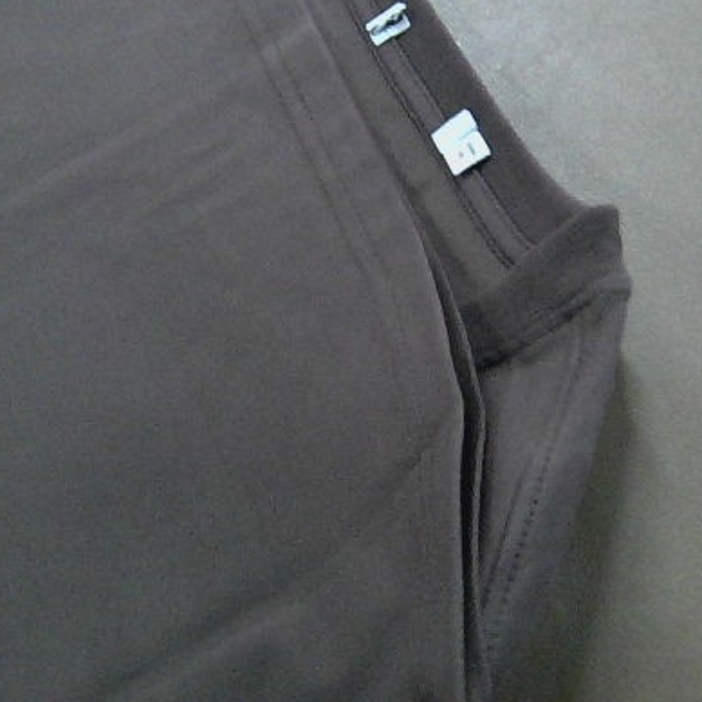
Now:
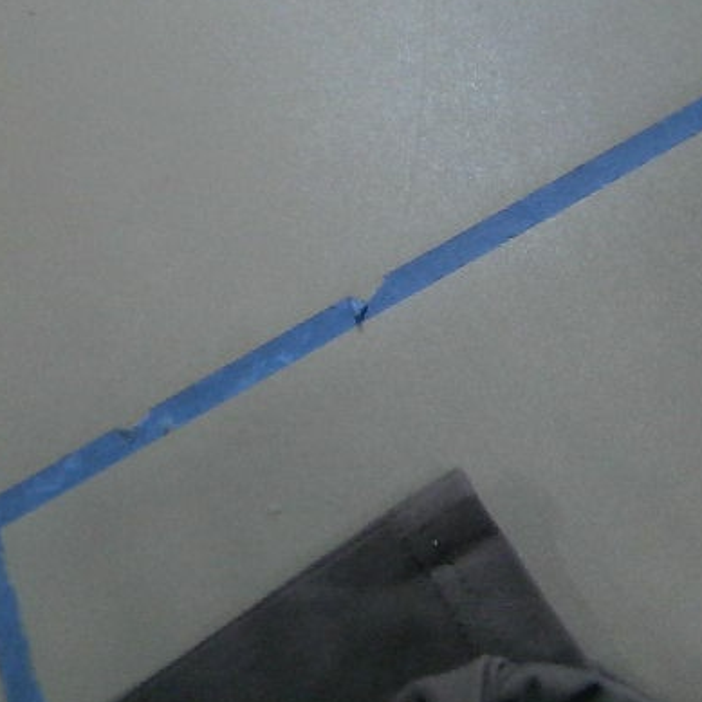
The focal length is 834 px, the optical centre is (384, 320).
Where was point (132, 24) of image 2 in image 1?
out of view
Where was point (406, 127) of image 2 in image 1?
out of view
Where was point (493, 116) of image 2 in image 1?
out of view
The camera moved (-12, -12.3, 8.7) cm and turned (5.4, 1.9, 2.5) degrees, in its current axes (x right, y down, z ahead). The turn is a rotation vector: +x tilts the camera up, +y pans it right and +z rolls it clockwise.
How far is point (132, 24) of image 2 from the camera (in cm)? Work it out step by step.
Match in image 1: out of view, so can't triangulate
Depth by eye ≈ 31.7 cm
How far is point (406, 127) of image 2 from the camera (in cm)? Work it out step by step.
Match in image 1: out of view, so can't triangulate
Depth by eye ≈ 27.2 cm
